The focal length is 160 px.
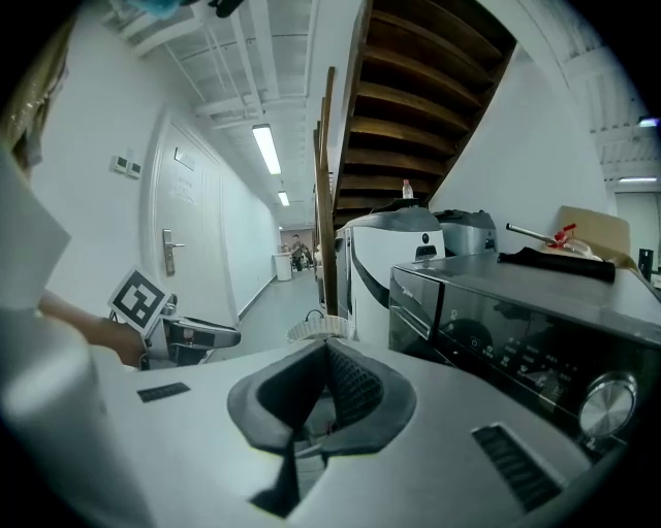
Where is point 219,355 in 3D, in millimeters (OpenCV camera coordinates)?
(-1014, 879, 1146)

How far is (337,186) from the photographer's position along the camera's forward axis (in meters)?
1.407

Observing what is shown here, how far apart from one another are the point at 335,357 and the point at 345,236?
3.028 ft

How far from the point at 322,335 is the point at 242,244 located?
1.982 meters

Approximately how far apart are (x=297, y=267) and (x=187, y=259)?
297.8 centimetres

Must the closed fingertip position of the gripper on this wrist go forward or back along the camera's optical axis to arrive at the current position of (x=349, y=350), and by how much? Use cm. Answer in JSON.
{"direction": "back", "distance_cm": 1.8}

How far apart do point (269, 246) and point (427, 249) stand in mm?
3731

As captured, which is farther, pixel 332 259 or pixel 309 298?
pixel 309 298

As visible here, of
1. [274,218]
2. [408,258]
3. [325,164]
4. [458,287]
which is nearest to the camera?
[458,287]

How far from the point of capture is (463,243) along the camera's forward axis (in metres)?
0.912

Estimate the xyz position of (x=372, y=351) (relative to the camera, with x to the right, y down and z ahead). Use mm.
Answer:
(26, 54, 85)

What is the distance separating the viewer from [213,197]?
1495 mm

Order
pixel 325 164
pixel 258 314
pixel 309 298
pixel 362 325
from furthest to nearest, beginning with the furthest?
pixel 309 298
pixel 258 314
pixel 325 164
pixel 362 325

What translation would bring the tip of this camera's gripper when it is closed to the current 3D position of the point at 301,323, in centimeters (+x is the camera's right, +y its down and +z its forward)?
(-18.5, 38.2, 92.8)

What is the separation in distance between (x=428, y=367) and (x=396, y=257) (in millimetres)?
698

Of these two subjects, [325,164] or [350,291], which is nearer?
[350,291]

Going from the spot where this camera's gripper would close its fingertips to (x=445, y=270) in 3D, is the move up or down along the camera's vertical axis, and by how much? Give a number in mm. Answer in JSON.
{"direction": "up", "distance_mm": 32}

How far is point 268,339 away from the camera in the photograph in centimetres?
145.2

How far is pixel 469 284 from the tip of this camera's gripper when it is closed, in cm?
24.7

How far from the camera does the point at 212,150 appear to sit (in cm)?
134.5

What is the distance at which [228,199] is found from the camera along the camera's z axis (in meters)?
1.878

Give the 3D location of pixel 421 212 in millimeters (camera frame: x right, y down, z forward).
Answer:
(480, -248, 717)

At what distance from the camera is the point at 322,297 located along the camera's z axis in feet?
7.035

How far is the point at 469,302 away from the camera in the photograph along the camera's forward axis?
0.598 ft

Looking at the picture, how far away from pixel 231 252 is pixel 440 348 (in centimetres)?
230.5

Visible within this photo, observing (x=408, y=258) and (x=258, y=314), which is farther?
(x=258, y=314)

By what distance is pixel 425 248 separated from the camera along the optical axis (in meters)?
0.703
